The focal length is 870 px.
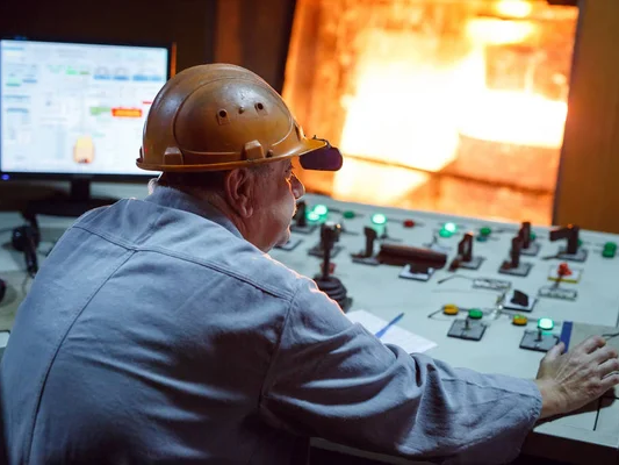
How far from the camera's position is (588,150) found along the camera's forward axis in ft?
10.0

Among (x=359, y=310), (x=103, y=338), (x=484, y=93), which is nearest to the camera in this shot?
(x=103, y=338)

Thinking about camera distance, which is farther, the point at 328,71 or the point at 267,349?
the point at 328,71

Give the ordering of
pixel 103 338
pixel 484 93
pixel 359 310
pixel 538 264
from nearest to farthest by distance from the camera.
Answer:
1. pixel 103 338
2. pixel 359 310
3. pixel 538 264
4. pixel 484 93

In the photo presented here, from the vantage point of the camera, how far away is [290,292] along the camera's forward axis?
1250 mm

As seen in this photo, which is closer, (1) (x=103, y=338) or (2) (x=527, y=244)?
(1) (x=103, y=338)

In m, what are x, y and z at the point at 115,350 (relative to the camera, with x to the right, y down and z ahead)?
(-0.27, 0.16, 1.20)

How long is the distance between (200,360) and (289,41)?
103 inches

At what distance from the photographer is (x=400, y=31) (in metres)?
3.51

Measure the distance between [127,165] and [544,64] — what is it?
1605mm

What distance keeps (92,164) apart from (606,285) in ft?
4.89

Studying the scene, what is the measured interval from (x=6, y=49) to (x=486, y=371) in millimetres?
1643

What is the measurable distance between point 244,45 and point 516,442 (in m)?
2.41

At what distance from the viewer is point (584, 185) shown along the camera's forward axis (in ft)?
10.1

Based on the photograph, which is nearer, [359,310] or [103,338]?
[103,338]

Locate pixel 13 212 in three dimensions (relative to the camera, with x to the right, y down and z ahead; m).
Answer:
(-0.93, -0.06, 2.72)

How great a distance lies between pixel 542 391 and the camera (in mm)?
1528

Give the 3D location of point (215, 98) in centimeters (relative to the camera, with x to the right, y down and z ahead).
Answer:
(-15, -21, 139)

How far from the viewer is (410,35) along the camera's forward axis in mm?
3490

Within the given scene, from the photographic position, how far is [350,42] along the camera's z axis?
11.8 ft

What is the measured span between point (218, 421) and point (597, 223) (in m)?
2.22

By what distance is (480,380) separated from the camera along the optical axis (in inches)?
57.9

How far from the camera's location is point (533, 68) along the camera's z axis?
325cm
